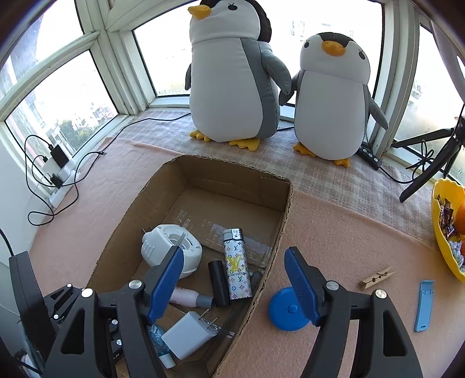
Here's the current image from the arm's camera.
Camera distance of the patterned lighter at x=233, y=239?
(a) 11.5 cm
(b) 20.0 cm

b

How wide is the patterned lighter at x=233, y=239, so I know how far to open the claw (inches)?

0.9 in

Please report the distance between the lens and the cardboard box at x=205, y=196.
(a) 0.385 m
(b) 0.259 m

b

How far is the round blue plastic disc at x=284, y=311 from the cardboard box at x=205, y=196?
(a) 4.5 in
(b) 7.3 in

b

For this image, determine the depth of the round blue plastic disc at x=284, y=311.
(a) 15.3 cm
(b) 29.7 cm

a

